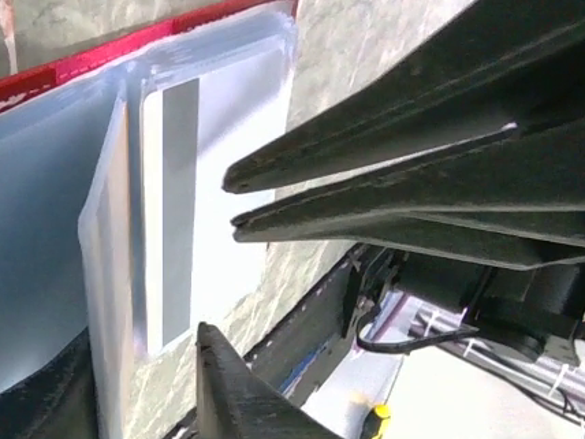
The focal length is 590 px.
what's the real distance the point at (220,283) to the point at (380,6)
Measure in cm. Use a full sentence.
The actual distance between the point at (220,283) and the point at (380,6) is close to 16.1cm.

Distance from the point at (383,2) to the point at (556,71), in cm? Use a full sentence.
The point at (383,2) lies at a distance from the point at (556,71) of about 18.7cm.

Length of the straight line joining the point at (58,185) and the point at (223,260), in cm? Use a full sentence.
The vector from the point at (58,185) to the point at (223,260) has a length of 7.8cm.

